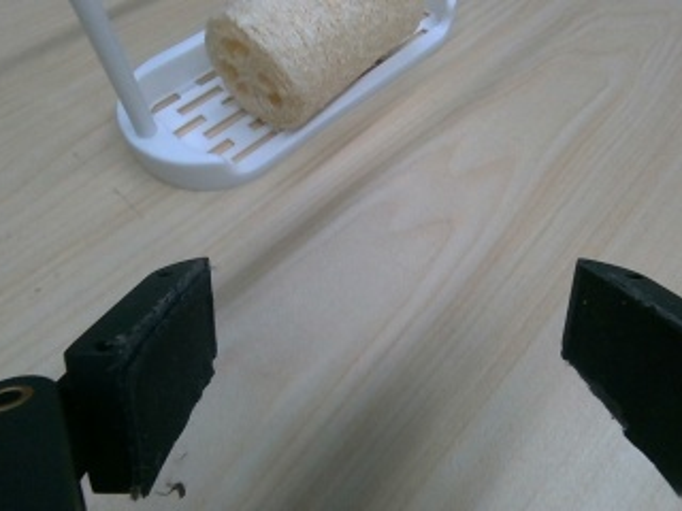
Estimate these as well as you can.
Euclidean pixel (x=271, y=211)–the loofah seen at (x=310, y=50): 58 mm
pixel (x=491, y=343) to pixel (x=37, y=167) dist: 180 mm
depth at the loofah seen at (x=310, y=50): 158 mm
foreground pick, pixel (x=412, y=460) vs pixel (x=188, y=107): pixel (x=412, y=460)
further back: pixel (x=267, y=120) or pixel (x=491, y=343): pixel (x=267, y=120)
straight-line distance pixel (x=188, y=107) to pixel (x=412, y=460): 159 mm
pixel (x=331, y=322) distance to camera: 151 mm
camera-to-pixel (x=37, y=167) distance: 179 mm
